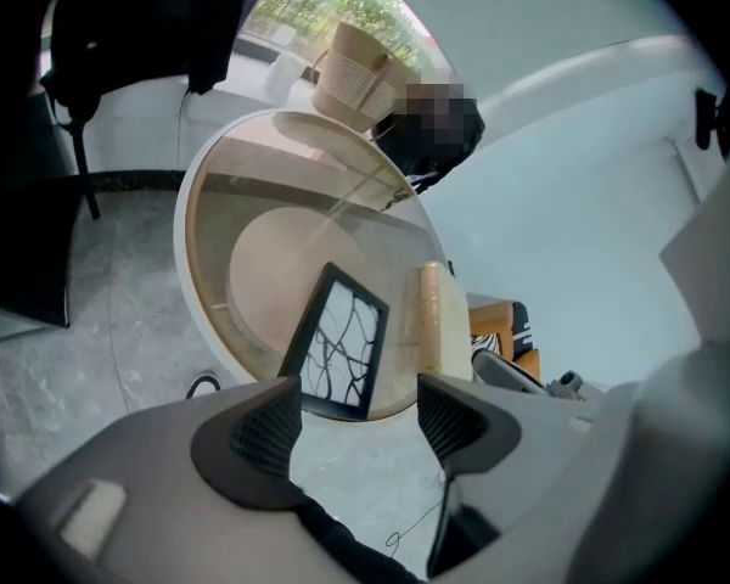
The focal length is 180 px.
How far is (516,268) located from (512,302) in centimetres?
31.7

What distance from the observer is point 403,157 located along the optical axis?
575 millimetres

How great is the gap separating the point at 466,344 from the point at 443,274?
0.550 feet

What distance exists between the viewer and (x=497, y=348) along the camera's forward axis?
1265 mm

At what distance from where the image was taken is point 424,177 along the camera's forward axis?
2.315 feet

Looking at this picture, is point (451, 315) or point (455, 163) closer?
point (451, 315)

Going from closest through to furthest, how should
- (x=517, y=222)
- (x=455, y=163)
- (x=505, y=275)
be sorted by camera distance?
(x=455, y=163) < (x=517, y=222) < (x=505, y=275)

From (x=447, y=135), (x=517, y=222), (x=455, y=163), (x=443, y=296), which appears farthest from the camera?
(x=517, y=222)

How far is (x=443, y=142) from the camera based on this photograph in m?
0.46

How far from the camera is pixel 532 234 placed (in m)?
1.22

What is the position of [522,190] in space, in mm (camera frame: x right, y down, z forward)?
(1153, -743, 989)

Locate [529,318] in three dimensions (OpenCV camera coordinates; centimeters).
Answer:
(151.7, 24.3, 134.5)

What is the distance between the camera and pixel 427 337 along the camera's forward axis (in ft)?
1.00

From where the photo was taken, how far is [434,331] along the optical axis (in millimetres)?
302

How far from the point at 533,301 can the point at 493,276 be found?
0.44 meters

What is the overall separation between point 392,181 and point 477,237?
4.891 ft

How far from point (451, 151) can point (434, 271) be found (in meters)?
0.47

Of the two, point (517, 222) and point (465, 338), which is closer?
point (465, 338)

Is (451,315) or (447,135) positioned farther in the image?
(447,135)

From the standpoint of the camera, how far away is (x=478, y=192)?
1.08m

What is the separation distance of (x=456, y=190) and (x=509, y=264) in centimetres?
90.4

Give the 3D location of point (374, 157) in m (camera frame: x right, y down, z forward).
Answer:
(0.026, -0.378, 0.445)

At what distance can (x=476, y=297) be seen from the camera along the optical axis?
66.94 inches
